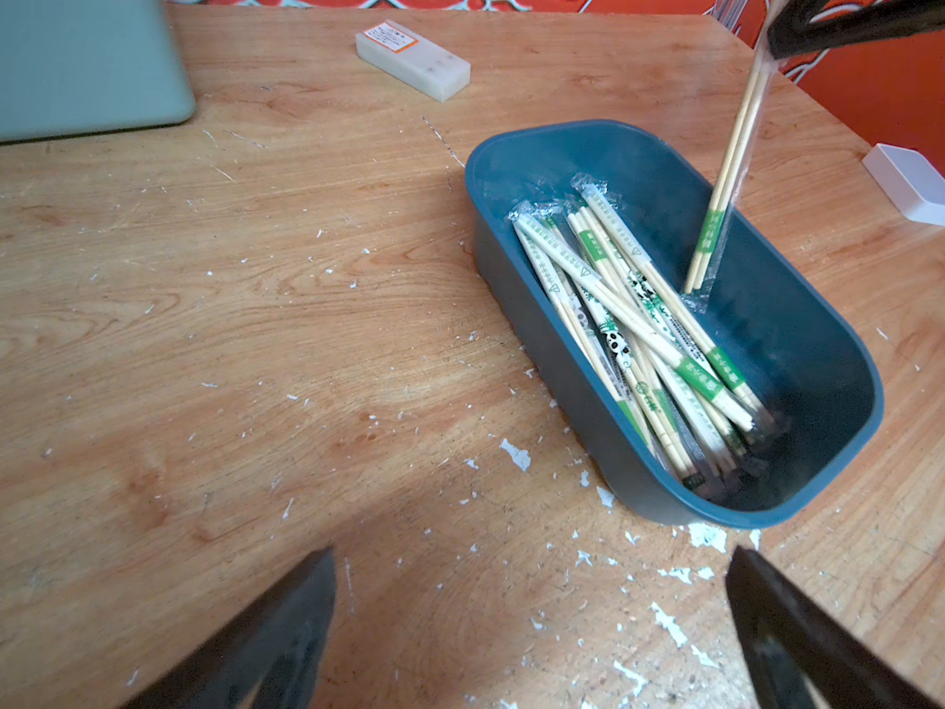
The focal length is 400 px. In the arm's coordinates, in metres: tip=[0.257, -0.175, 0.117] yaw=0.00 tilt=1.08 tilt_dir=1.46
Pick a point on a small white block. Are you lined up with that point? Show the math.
Small white block: at (390, 45)
Going straight down, the gripper lands at: (481, 599)
Gap right in the picture ≈ -0.115 m
Gap up in the picture ≈ 0.409 m
Picture right, in the arm's axes = (cos(yaw), sin(yaw)) = (cos(0.00), sin(0.00)) = (1.000, 0.000)
Picture up, in the arm's axes = (-sin(yaw), cos(yaw)) = (0.000, 1.000)
Move = gap right * picture right + gap up * picture up = -0.115 * (1.000, 0.000) + 0.409 * (0.000, 1.000) = (-0.115, 0.409) m
New position = tip + move = (0.257, -0.175) + (-0.115, 0.409) = (0.142, 0.234) m
Distance to move = sqrt((-0.115)^2 + 0.409^2) = 0.425 m
Lined up (within 0.02 m)? 0.425 >= 0.02, so no
